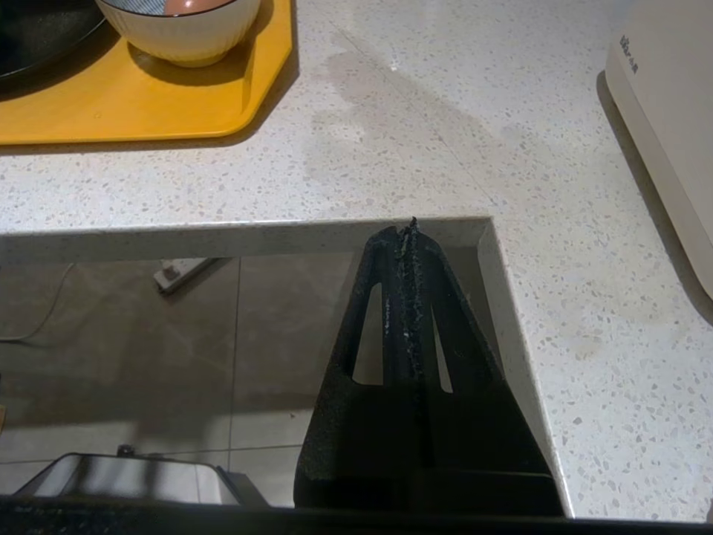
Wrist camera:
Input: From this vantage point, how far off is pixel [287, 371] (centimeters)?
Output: 124.0 centimeters
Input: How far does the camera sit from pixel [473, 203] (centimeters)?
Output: 30.6 centimeters
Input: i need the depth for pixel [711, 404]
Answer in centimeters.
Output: 25.1 centimeters
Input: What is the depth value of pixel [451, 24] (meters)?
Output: 0.381 meters
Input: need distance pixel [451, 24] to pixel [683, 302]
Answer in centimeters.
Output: 26.6 centimeters
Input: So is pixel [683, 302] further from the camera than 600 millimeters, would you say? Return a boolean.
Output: false
